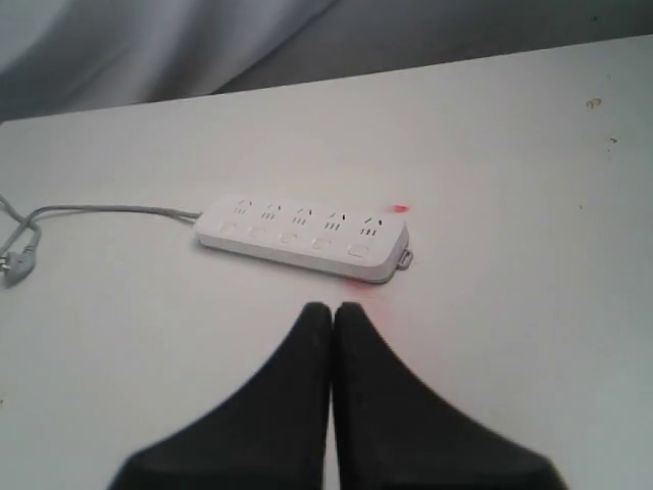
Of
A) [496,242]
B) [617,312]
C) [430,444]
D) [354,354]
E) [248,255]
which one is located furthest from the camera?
[248,255]

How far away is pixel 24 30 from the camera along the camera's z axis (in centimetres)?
111.4

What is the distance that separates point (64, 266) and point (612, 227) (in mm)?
616

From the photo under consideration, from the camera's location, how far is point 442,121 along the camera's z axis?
0.630m

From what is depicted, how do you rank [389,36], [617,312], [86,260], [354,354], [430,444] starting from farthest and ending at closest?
[389,36] > [86,260] > [617,312] > [354,354] > [430,444]

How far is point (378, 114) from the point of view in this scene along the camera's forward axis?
68.4 centimetres

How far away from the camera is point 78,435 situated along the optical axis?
450mm

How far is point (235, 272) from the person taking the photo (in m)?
0.542

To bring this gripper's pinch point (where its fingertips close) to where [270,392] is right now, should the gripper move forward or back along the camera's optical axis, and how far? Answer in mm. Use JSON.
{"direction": "back", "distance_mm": 44}

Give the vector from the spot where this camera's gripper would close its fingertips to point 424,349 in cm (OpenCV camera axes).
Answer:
(7.9, 6.8, 29.1)

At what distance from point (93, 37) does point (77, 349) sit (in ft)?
2.702

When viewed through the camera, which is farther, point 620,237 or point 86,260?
point 86,260

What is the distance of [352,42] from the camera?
1.000 metres

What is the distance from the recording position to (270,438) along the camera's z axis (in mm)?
61

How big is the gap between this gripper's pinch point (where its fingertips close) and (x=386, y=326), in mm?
327

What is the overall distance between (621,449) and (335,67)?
88.5cm

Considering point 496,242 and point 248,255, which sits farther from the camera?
point 248,255

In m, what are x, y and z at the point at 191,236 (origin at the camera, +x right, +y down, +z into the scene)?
(-0.163, 0.014, 0.610)

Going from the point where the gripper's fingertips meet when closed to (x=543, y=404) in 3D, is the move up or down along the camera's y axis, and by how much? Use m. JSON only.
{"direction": "down", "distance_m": 0.092}

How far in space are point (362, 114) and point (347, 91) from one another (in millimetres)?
79

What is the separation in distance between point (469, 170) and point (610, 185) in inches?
5.28

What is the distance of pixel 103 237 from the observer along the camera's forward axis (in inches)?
26.14

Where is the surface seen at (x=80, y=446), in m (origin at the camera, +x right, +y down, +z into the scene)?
(-0.213, 0.193, 0.441)

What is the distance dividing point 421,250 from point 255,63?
748mm

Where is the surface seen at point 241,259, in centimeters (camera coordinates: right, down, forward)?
(-9.3, 3.9, 55.3)

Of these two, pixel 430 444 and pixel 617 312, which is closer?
pixel 430 444

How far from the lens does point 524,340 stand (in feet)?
1.287
